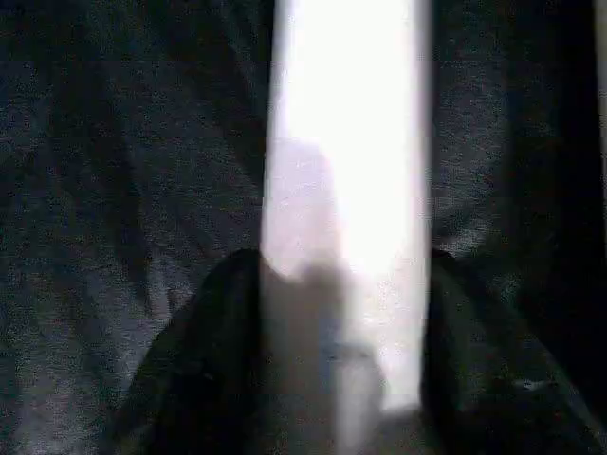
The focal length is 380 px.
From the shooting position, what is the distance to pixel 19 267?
0.135 meters

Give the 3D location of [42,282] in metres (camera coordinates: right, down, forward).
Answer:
(-0.094, 0.018, 0.133)

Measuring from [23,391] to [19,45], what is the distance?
0.425ft

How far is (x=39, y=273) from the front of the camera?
0.134 m

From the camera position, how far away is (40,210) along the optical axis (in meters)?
0.136

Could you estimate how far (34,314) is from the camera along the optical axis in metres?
0.132

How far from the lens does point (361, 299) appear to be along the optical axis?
0.076 m

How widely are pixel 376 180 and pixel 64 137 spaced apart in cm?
12.1

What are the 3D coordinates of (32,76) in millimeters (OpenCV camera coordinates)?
(-103, -59, 142)

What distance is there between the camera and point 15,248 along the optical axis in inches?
5.36

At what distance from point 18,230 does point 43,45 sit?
71 millimetres

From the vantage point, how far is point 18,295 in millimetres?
134

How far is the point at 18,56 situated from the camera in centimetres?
14.4

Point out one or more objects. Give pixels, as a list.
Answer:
- white tapered tube leg (346, 190)
